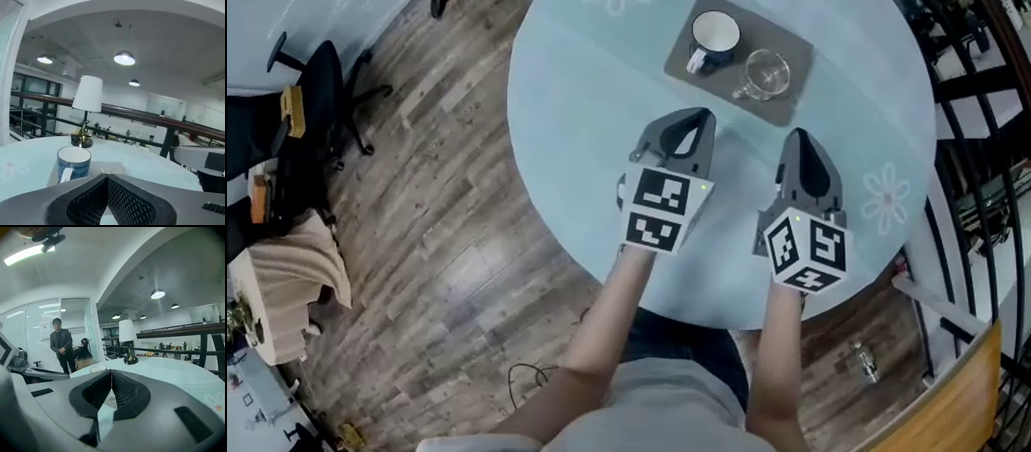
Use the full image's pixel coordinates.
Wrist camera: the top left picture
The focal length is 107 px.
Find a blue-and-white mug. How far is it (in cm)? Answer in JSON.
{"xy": [74, 164], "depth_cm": 19.9}
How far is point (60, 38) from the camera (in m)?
3.02
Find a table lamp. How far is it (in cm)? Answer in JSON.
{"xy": [87, 105], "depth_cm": 51.2}
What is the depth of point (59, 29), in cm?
256.2
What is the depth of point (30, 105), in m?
4.19
